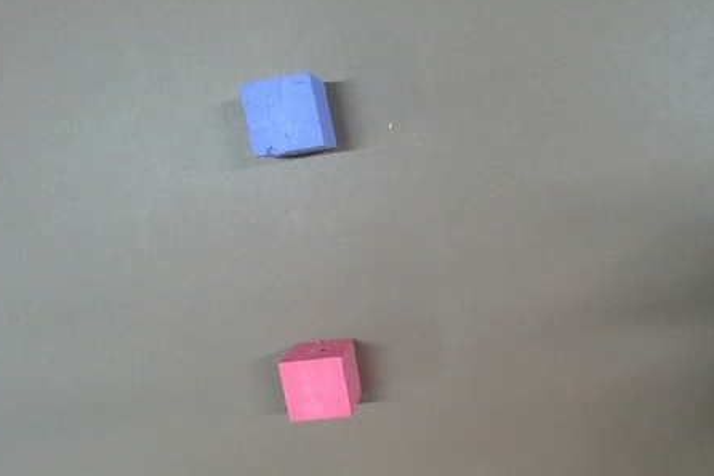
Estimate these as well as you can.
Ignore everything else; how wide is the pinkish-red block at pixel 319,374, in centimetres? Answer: Approx. 7.0 cm.
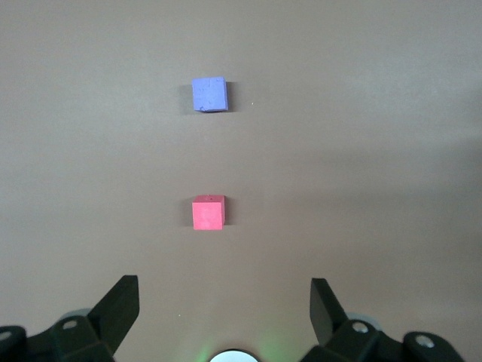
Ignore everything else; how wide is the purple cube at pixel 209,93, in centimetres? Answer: Approx. 6.3 cm.
